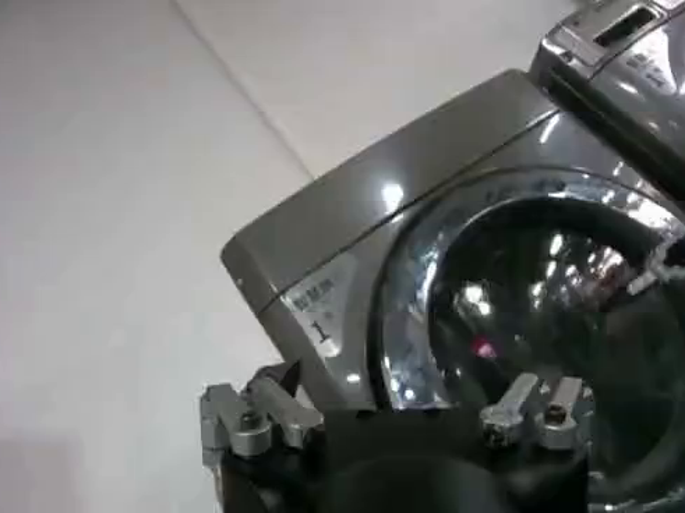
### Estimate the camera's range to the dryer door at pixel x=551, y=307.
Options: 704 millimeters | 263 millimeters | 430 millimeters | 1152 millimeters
704 millimeters

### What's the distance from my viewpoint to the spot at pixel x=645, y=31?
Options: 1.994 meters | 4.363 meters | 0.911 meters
0.911 meters

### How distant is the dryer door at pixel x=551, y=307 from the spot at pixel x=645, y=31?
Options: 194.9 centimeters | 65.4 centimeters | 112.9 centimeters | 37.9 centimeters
65.4 centimeters

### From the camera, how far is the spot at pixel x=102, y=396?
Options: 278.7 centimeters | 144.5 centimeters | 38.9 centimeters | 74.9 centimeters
144.5 centimeters

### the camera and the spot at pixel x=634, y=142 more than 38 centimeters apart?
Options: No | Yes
Yes

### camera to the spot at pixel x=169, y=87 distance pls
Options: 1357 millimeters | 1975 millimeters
1975 millimeters

